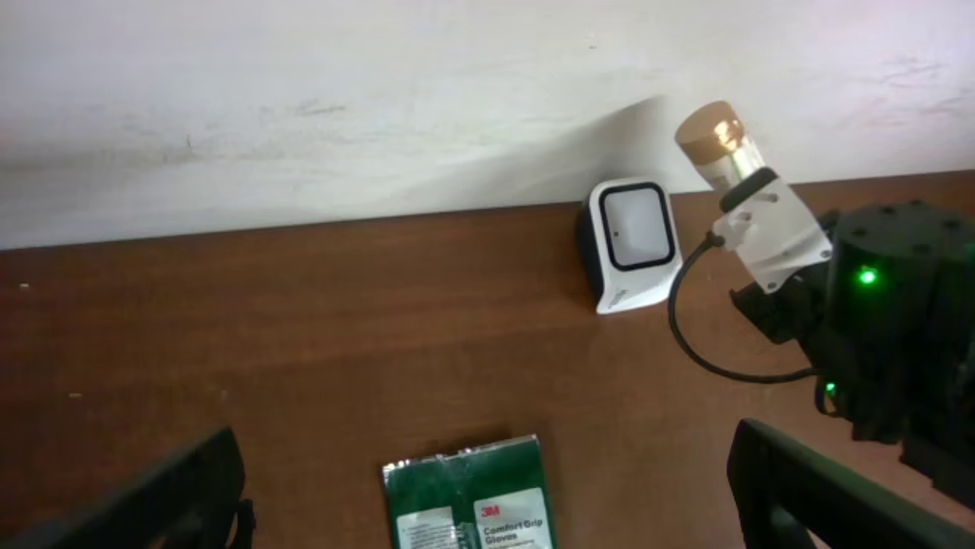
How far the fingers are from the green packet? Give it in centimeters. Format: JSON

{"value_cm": 37.9}

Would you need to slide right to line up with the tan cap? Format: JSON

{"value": true}

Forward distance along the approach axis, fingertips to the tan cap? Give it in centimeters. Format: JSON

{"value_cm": 32.8}

